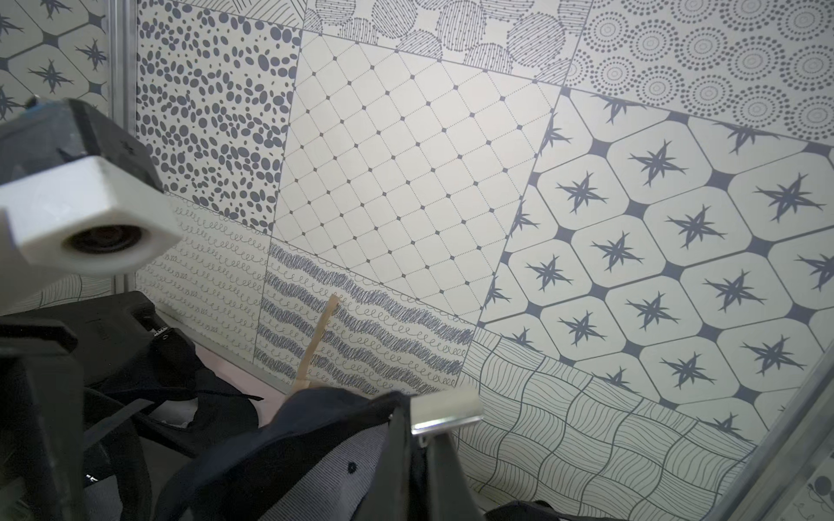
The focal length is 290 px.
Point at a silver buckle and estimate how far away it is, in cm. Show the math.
Location: (446, 409)
Opposite edges: (410, 419), (481, 403)
Size in the image = sqrt((481 - 410)^2 + (419 - 403)^2) = 73 px
Real size ≈ 1.9 cm
Depth = focal length * real size / size in the image = 290 * 1.9 / 73 = 7.5 cm
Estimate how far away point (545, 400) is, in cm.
45.6
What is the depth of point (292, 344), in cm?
59.0
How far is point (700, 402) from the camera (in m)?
0.40
